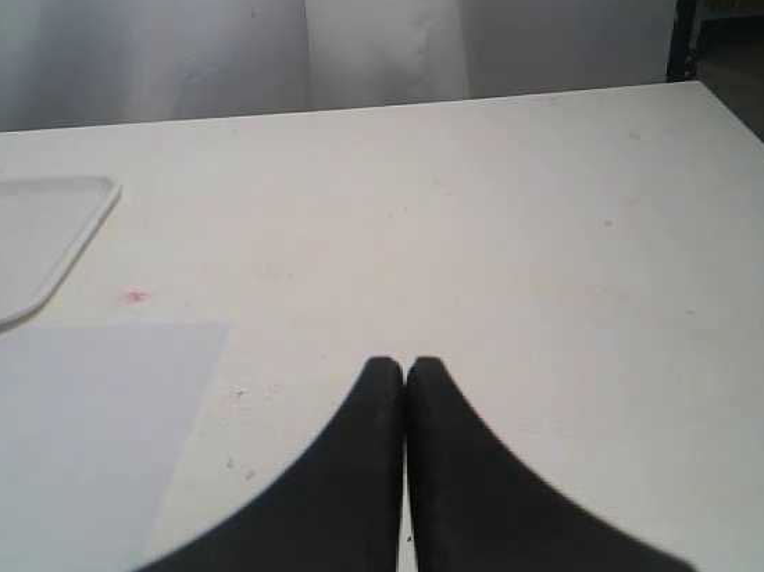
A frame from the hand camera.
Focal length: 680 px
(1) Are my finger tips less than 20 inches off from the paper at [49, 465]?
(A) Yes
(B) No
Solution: A
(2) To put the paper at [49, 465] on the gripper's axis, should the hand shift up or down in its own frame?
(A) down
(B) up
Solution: A
